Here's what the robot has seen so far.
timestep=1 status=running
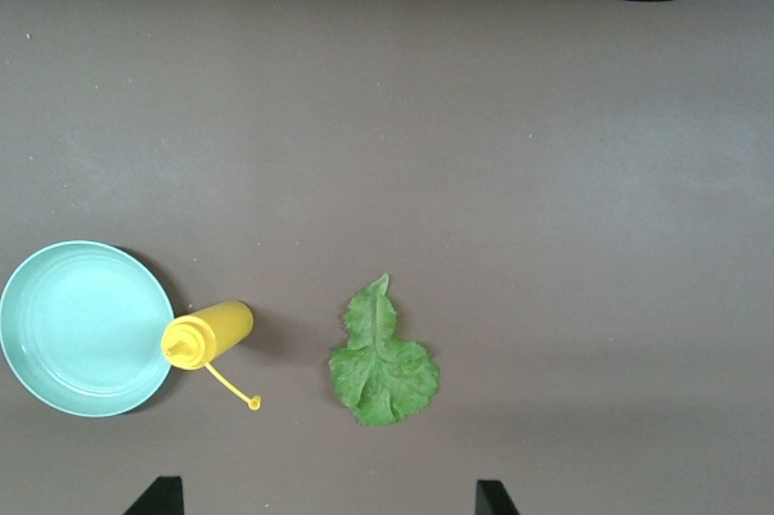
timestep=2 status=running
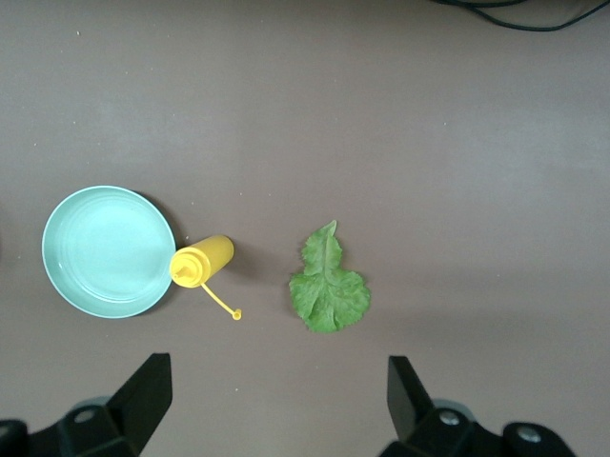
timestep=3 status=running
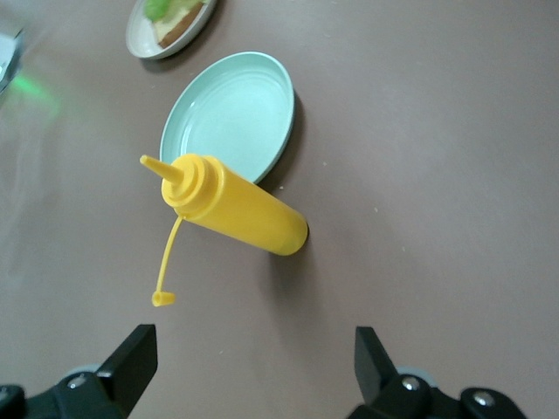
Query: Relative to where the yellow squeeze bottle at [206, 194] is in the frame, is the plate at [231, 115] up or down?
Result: up
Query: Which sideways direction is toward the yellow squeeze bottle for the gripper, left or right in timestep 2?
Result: left
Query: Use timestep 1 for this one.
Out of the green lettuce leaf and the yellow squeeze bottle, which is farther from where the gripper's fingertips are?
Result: the green lettuce leaf
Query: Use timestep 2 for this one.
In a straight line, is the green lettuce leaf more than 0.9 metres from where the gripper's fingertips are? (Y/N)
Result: N
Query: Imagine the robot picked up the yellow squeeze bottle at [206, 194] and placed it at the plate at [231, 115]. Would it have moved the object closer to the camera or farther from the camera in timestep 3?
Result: farther
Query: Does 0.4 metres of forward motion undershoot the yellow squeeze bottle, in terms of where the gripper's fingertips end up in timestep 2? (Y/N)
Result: N
